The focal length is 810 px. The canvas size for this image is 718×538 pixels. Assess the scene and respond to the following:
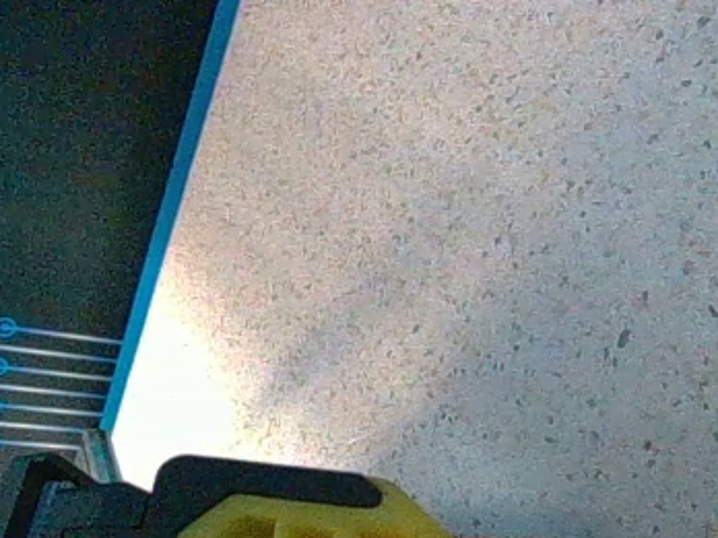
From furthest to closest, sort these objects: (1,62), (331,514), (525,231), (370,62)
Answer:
(1,62)
(370,62)
(525,231)
(331,514)

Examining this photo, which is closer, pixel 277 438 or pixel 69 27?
pixel 277 438

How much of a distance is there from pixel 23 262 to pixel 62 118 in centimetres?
11.8

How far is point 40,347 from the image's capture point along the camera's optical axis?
0.65 meters

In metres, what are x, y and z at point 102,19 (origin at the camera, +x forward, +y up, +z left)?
(0.577, 0.177, 0.184)

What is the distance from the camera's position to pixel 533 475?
0.24 m

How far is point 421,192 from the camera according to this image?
318 millimetres

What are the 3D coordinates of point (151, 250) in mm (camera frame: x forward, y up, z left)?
(646, 15, 168)

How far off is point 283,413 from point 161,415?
178 mm

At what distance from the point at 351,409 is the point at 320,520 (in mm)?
201

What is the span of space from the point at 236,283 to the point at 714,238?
29.7 centimetres

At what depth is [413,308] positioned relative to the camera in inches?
12.08

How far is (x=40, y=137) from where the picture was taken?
0.59 m

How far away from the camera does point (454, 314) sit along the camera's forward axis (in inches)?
11.25

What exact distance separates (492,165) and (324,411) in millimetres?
131

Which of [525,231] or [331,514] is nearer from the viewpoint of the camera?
[331,514]

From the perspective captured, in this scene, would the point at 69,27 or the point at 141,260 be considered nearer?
the point at 69,27

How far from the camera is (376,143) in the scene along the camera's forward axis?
35.4cm

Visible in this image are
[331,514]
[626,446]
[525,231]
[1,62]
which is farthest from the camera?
[1,62]

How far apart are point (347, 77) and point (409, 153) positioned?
7.7cm

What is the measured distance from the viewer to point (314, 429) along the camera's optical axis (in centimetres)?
35.2

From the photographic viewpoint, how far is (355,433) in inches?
12.76

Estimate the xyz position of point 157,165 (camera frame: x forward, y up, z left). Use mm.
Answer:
(636, 81, 159)
